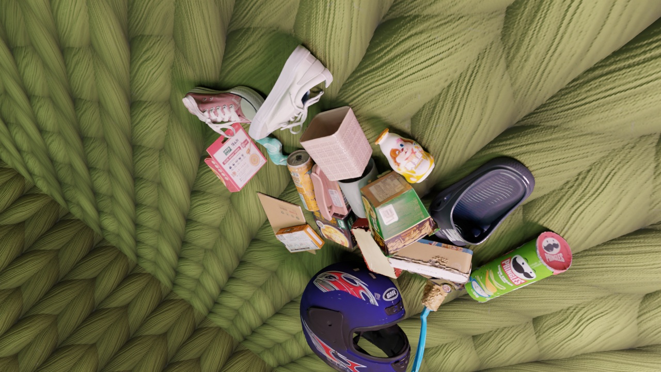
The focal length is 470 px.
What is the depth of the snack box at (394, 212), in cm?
88.6
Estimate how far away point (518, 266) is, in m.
0.865
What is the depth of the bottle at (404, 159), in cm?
84.1
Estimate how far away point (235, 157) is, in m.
1.103
